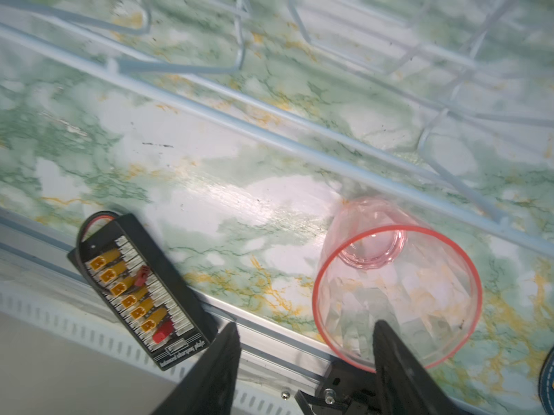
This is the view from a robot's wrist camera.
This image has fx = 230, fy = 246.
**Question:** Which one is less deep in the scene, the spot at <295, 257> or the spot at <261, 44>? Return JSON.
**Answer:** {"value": "spot at <261, 44>"}

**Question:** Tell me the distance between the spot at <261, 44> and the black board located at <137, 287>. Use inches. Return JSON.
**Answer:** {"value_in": 8.9}

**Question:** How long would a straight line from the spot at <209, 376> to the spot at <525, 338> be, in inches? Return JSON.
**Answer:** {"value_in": 11.4}

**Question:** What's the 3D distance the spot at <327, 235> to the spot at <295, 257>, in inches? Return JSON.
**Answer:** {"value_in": 1.5}

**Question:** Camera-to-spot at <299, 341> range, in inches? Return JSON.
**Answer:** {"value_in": 9.6}

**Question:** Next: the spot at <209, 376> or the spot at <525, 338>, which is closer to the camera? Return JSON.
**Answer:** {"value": "spot at <209, 376>"}

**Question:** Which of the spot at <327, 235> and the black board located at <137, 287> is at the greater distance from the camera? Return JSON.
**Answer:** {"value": "black board located at <137, 287>"}

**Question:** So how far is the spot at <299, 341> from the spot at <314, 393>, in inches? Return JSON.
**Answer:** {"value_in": 2.3}

